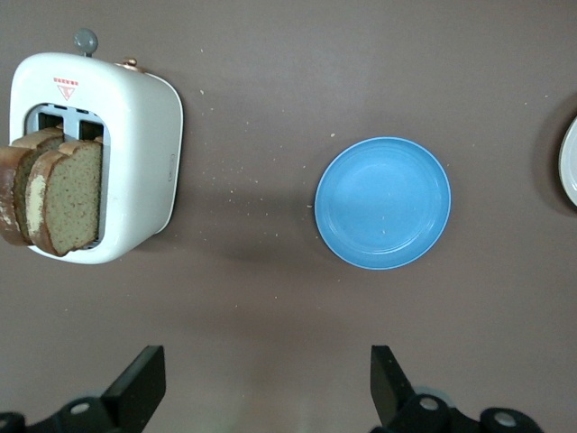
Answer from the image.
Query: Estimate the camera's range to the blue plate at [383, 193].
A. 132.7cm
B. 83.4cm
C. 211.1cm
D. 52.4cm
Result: D.
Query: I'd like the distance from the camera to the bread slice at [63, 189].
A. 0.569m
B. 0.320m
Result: B.
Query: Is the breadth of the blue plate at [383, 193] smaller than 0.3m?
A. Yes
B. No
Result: A.
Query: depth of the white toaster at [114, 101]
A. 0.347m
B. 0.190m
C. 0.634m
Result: A.
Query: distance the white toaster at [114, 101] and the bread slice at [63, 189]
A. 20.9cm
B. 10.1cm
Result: B.
